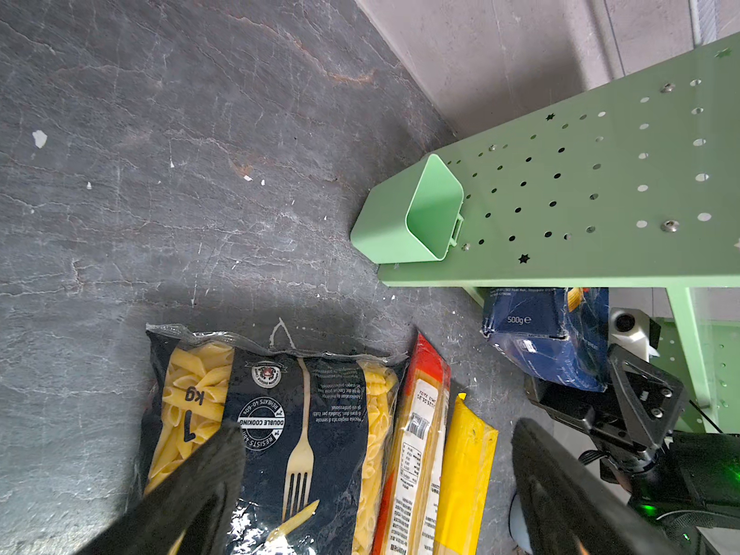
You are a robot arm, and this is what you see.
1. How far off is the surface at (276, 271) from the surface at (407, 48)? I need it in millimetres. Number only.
358
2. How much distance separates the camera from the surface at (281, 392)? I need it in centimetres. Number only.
23.0
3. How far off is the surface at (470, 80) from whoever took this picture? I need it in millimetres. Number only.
453
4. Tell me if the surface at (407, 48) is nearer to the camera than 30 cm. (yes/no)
no
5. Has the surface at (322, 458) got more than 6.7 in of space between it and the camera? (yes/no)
yes
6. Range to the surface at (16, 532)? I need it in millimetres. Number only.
197
